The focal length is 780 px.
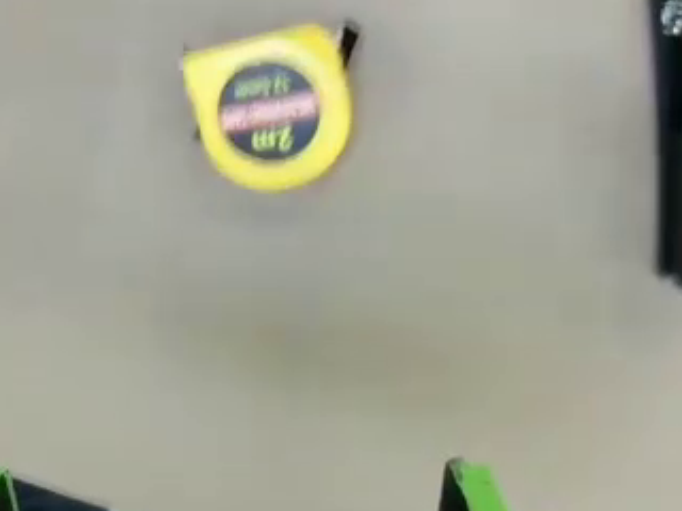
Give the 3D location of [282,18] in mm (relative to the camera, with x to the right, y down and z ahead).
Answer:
(-18, -82, 259)

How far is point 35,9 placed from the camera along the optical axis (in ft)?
0.895

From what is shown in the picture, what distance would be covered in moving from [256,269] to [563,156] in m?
0.117

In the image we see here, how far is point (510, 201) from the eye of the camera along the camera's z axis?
26.3 centimetres

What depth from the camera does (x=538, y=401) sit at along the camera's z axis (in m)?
0.279

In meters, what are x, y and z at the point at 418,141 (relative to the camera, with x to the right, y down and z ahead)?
(0.027, -0.038, 0.263)

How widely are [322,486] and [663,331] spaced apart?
0.143m

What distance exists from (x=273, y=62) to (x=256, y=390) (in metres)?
0.126

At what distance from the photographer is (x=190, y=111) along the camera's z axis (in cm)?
27.2

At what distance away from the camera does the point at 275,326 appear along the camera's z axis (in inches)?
11.37

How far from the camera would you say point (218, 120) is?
0.255 m

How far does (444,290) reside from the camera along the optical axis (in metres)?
0.275

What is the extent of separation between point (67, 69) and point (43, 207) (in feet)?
0.185

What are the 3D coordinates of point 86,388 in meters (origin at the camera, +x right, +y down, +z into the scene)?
(-0.104, 0.056, 0.307)

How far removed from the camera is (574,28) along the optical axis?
0.806 feet

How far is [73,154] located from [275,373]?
0.378 ft

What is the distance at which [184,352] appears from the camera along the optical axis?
29.7cm

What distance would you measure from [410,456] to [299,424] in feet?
0.147
